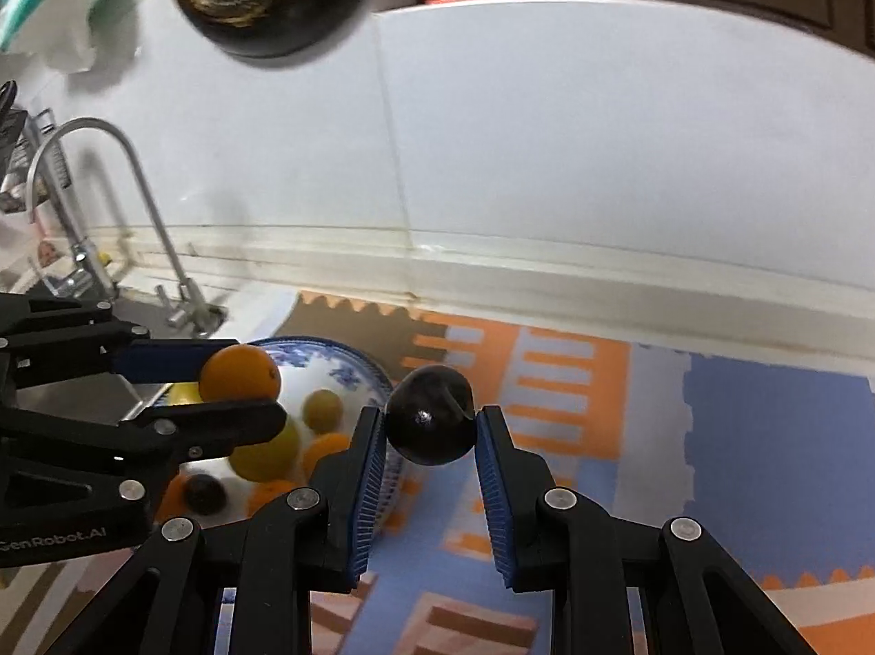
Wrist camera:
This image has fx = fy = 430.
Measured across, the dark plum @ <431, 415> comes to 0.026 meters.
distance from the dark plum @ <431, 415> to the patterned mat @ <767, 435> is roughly 0.254 meters
